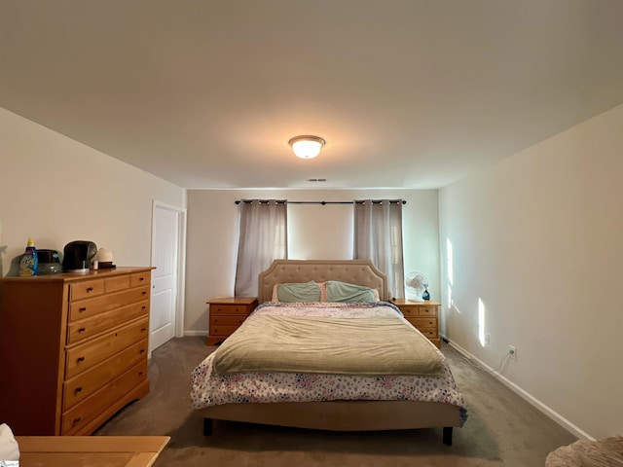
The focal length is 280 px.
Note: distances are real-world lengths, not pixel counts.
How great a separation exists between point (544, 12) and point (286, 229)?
379 centimetres

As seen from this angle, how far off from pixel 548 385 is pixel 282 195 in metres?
3.91

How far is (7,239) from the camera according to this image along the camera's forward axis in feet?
6.52

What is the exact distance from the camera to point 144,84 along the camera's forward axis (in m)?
1.63

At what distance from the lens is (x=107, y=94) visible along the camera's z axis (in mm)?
1746

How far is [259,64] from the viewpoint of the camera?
1456 millimetres

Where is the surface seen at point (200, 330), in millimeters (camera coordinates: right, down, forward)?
(-1811, 1574, 4543)

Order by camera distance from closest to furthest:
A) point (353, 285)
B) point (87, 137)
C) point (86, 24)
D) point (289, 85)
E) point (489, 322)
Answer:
point (86, 24), point (289, 85), point (87, 137), point (489, 322), point (353, 285)

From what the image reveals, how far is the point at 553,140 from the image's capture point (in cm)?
237

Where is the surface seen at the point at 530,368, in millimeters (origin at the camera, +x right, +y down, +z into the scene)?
(2021, 1247, 2586)

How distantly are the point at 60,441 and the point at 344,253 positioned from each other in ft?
12.8

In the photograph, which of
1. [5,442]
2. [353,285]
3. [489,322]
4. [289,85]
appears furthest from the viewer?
[353,285]

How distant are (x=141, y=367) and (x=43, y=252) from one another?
1.34 m

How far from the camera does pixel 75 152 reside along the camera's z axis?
8.30 feet

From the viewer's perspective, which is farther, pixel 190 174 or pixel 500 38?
pixel 190 174

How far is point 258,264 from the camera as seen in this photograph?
4.54 m

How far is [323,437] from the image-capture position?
211cm

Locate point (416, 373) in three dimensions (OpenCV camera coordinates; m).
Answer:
(0.75, 1.01, 2.01)

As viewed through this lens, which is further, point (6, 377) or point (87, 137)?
point (87, 137)

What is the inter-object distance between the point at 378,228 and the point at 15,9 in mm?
4180

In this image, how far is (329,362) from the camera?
6.75ft

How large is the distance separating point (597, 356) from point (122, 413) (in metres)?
3.73
